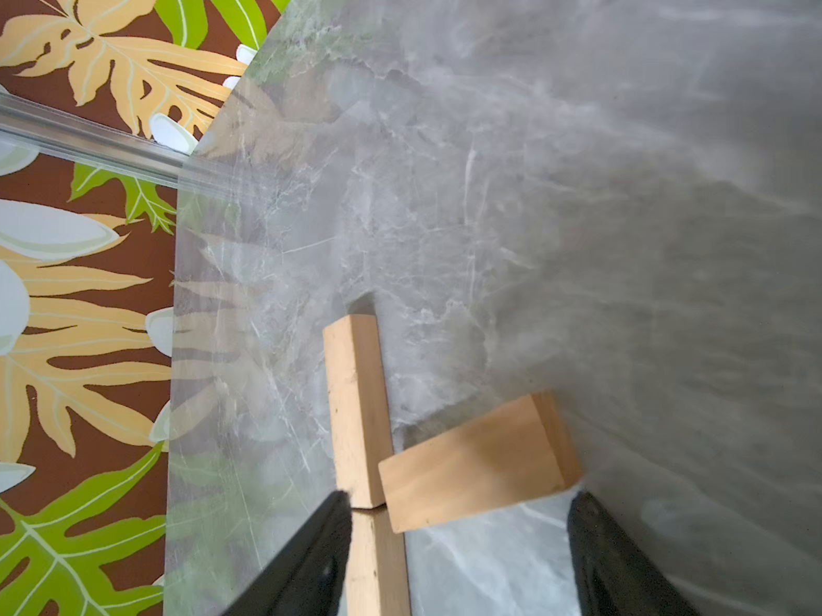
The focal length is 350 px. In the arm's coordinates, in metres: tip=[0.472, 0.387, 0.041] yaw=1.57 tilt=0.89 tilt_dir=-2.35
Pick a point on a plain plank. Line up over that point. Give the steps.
Plain plank: pixel (502, 461)
Where the gripper would land: (487, 496)
Offset right in the picture ≈ 0.005 m
Offset up in the picture ≈ 0.010 m
Picture right, in the arm's axes = (cos(yaw), sin(yaw)) = (cos(1.57), sin(1.57)) = (0.001, 1.000)
Picture up, in the arm's axes = (-sin(yaw), cos(yaw)) = (-1.000, 0.001)
Move = offset right × picture right + offset up × picture up = 0.005 × (0.001, 1.000) + 0.010 × (-1.000, 0.001) = (-0.010, 0.005) m
Goal = tip + move = (0.472, 0.387) + (-0.010, 0.005) = (0.462, 0.392) m
Length of the move = √((-0.010)² + 0.005²) = 0.011 m
Lined up already (within 0.02 m)? 0.011 < 0.02, so yes
